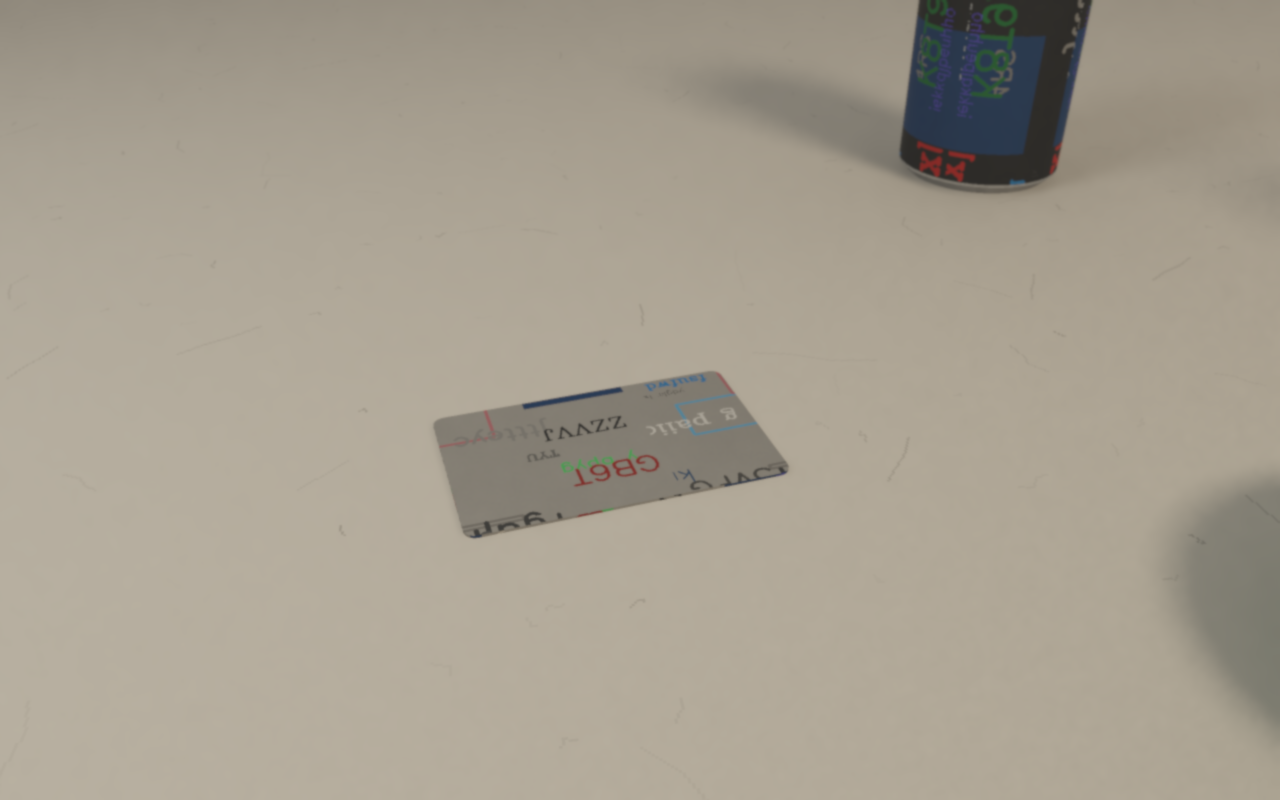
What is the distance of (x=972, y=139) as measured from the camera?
42.5cm

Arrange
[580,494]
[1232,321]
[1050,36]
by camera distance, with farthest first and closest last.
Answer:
1. [1050,36]
2. [1232,321]
3. [580,494]

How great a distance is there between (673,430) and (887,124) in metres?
0.28

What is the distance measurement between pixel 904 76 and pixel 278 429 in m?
0.42

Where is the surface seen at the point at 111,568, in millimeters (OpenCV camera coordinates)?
(-123, 39, 248)

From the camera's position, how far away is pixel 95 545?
0.26m

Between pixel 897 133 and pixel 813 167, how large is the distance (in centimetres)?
6.4

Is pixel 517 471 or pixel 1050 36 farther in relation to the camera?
pixel 1050 36

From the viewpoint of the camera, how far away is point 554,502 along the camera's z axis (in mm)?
266

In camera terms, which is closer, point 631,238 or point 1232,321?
point 1232,321

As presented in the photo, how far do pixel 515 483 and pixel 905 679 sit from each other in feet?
0.36

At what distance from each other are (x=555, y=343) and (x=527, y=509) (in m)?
0.09

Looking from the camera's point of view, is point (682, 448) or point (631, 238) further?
point (631, 238)

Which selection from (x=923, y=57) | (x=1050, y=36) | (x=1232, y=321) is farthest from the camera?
(x=923, y=57)

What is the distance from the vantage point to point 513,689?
0.709 feet

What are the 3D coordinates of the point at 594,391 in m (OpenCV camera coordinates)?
(-0.013, -0.002, 0.310)

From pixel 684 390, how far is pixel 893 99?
305 millimetres

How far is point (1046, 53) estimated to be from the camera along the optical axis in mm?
405

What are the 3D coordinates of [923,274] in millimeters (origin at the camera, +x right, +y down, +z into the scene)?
(100, -44, 375)

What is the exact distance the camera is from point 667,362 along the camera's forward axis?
0.33 m

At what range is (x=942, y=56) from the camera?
0.42 m

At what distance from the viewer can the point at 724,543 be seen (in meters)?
0.25

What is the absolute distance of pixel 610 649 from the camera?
0.738ft
